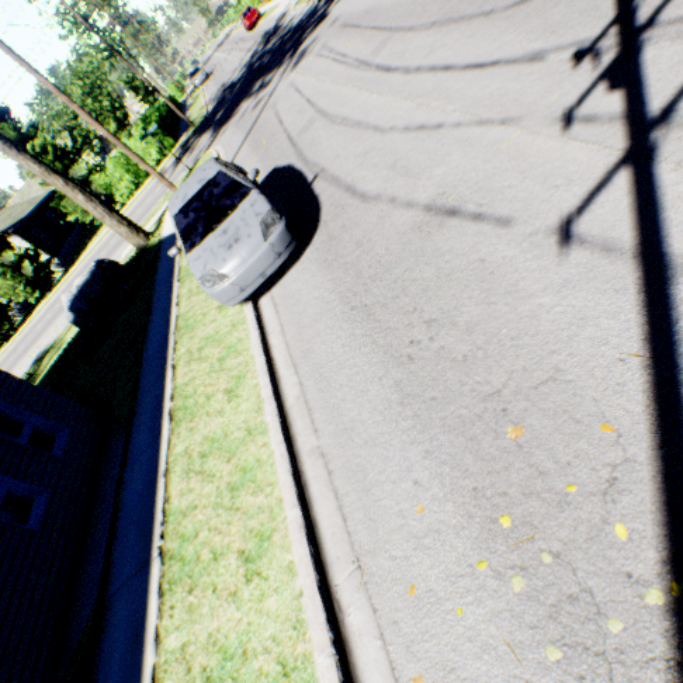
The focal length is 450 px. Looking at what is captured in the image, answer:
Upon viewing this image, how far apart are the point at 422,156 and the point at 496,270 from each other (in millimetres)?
3159

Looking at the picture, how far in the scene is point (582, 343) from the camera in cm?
330

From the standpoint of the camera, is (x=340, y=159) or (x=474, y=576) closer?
(x=474, y=576)

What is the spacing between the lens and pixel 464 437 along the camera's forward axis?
356cm

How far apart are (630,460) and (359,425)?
7.95 feet

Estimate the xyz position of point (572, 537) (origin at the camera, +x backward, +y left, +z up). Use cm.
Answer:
(-265, -141, -119)

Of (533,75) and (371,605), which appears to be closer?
(371,605)

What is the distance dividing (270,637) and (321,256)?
5199 millimetres

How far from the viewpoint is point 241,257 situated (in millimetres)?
7258

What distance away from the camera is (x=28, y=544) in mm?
8906

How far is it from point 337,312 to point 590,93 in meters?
3.77

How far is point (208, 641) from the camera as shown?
13.4ft

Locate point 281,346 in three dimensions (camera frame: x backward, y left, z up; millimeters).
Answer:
(-6483, 835, -78)

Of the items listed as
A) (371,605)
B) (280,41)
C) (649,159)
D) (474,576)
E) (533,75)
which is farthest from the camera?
(280,41)

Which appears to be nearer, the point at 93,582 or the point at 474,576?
the point at 474,576

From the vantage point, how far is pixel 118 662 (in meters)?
4.84

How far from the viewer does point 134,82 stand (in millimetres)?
57945

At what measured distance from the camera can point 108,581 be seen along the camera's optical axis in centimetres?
592

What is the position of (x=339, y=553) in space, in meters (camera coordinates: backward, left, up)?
(-3.79, 0.01, -1.80)

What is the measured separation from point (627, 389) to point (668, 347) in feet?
1.24

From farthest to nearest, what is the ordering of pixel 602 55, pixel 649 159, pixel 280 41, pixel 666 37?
pixel 280 41 > pixel 602 55 > pixel 666 37 > pixel 649 159

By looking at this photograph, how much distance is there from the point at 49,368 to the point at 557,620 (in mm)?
20310

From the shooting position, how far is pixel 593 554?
99.4 inches
